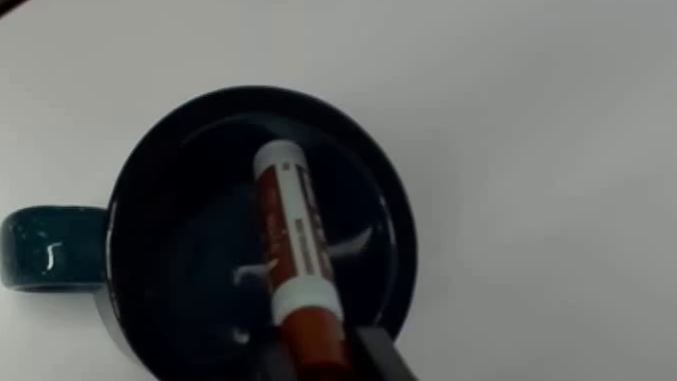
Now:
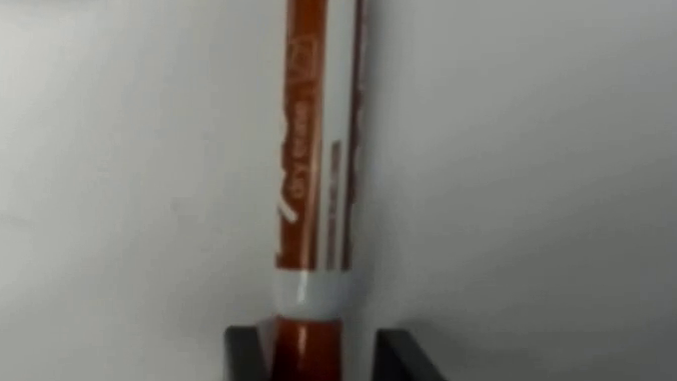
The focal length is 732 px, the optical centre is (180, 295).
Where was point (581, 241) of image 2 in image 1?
out of view
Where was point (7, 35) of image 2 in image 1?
out of view
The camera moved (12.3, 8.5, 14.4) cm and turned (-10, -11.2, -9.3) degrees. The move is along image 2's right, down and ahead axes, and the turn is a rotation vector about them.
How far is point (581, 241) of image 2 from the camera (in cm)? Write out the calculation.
In image 1: out of view, so can't triangulate
Depth by eye ~ 17.9 cm
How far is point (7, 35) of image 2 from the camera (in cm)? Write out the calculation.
In image 1: out of view, so can't triangulate
Depth by eye ~ 17.0 cm
